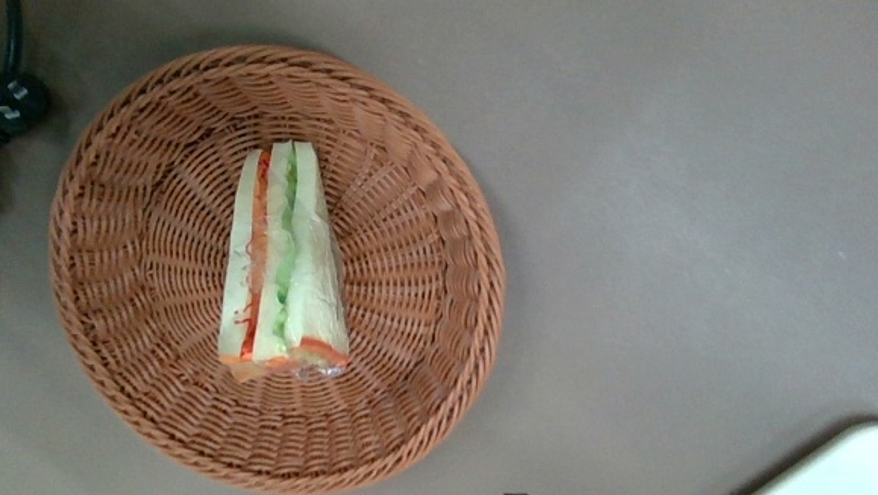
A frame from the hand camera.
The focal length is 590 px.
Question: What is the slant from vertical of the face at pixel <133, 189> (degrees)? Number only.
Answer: 30

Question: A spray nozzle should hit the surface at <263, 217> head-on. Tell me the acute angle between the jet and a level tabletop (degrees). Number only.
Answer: 42

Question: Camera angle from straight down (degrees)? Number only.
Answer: 14

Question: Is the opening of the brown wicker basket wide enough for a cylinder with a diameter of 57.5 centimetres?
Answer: no

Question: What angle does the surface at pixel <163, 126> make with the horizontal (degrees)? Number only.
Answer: 62

